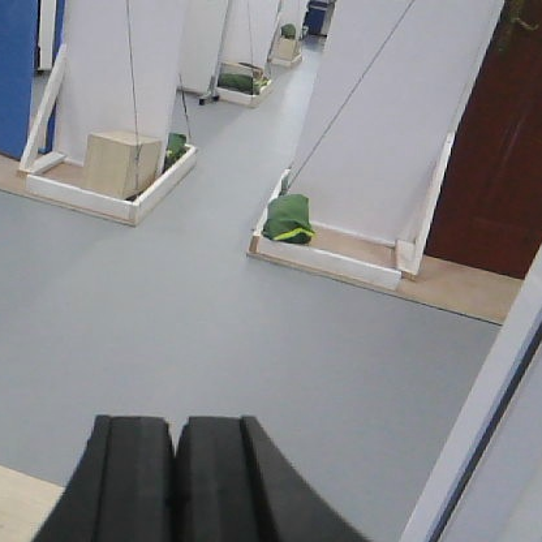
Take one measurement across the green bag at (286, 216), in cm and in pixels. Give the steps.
Physical size ≈ 16.9 cm
Edges: (267, 214), (307, 220)
Size in the image = √((307 - 267)² + (220 - 214)²) = 40 px
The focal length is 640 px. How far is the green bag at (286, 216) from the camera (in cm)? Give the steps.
Depth = focal length × physical size / size in the image = 640 × 16.9 / 40 = 270.4 cm
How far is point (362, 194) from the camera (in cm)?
303.8
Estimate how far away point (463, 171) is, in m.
2.875
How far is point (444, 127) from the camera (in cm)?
282.5
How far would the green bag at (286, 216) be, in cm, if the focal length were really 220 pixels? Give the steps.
Depth = focal length × physical size / size in the image = 220 × 16.9 / 40 = 92.9 cm
